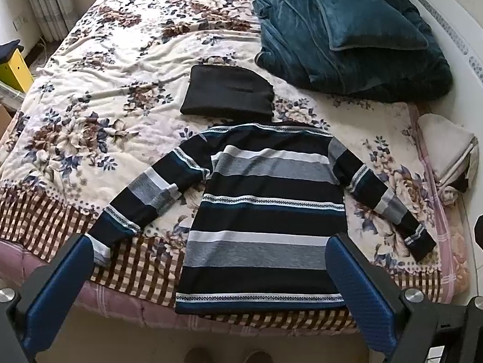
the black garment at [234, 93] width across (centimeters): 29
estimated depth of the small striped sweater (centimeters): 73
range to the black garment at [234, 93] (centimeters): 94
